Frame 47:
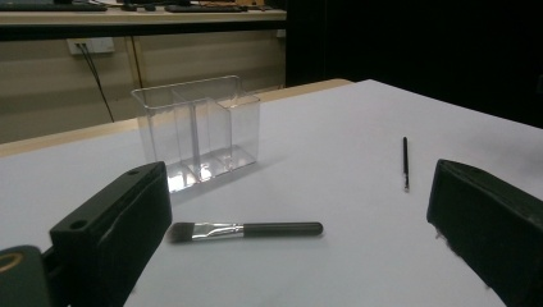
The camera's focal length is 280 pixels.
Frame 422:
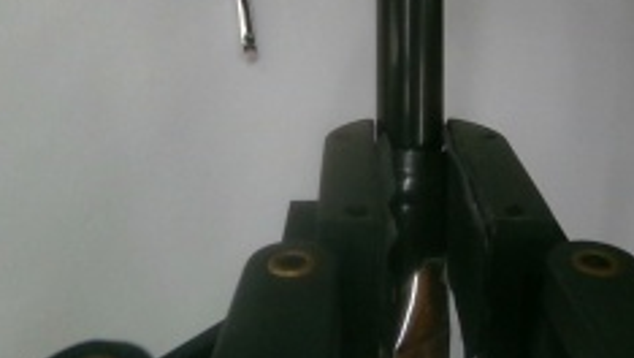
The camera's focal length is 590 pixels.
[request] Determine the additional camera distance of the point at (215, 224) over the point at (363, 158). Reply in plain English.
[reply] The camera's distance to the point at (215, 224) is greater than its distance to the point at (363, 158) by 5 inches.
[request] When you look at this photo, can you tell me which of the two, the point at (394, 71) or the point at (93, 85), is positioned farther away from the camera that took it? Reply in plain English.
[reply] Of the point at (394, 71) and the point at (93, 85), the one with the larger depth is the point at (93, 85).
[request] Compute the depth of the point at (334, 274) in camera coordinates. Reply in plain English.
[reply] The range from the camera to the point at (334, 274) is 3 inches.
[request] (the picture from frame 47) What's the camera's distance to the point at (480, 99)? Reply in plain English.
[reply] The point at (480, 99) lies at roughly 38 inches from the camera.
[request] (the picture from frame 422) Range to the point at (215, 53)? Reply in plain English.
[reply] The point at (215, 53) is at a depth of 9 inches.
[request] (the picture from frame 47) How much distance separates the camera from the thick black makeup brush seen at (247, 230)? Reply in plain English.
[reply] In camera coordinates, the thick black makeup brush seen at (247, 230) has a depth of 10 inches.
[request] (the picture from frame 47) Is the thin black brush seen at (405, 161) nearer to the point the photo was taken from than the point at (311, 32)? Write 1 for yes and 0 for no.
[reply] 1
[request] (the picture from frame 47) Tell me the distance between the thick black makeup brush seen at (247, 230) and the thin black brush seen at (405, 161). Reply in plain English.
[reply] The vector from the thick black makeup brush seen at (247, 230) to the thin black brush seen at (405, 161) has a length of 10 inches.
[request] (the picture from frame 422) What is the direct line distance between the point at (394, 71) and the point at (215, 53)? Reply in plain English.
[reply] A straight line from the point at (394, 71) to the point at (215, 53) would be 7 inches long.
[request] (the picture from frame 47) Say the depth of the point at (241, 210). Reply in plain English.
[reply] The range from the camera to the point at (241, 210) is 11 inches.
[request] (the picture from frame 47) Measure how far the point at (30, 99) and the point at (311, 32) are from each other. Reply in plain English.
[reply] distance from the point at (30, 99) to the point at (311, 32) is roughly 52 inches
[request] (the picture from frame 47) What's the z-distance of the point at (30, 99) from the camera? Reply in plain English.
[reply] From where the picture was taken, the point at (30, 99) is about 45 inches away.
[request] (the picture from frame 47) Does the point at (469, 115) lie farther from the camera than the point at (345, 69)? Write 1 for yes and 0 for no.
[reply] 0
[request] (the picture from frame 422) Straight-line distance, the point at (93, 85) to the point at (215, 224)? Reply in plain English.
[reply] The distance separating the point at (93, 85) and the point at (215, 224) is roughly 3 inches.
